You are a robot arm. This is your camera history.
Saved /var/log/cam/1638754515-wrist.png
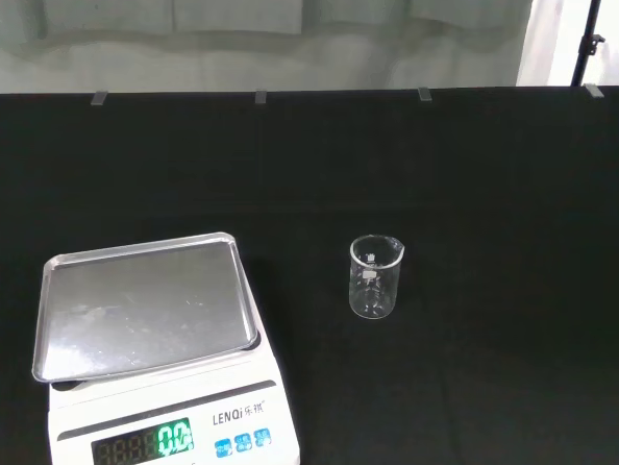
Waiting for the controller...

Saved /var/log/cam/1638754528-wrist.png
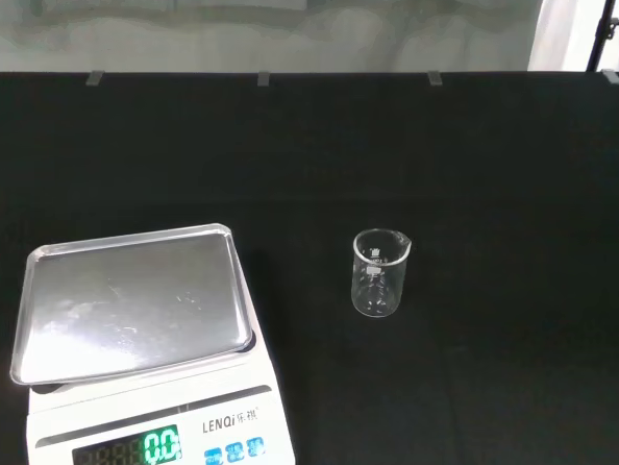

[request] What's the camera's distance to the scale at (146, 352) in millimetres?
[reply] 512 millimeters.
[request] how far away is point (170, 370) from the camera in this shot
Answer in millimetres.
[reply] 506 millimeters.
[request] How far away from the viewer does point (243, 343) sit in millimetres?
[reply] 517 millimeters.
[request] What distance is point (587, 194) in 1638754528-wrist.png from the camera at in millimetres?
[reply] 797 millimeters.
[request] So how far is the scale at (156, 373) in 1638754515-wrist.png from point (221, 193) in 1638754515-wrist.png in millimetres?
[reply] 352 millimeters.
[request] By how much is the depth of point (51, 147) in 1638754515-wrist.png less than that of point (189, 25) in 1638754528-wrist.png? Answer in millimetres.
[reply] 375 millimeters.
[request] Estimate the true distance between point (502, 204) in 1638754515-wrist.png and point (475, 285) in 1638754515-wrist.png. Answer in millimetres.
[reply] 163 millimeters.
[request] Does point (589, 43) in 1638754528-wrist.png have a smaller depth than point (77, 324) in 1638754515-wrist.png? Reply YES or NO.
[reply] NO.
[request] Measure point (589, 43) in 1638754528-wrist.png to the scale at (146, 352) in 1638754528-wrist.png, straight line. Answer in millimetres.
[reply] 1152 millimeters.
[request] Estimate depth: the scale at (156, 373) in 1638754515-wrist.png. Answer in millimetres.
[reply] 535 millimeters.
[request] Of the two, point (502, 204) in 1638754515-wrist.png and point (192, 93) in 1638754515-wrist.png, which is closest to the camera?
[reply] Point (502, 204) in 1638754515-wrist.png.
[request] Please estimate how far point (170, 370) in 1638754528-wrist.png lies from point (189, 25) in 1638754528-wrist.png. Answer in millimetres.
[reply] 962 millimeters.
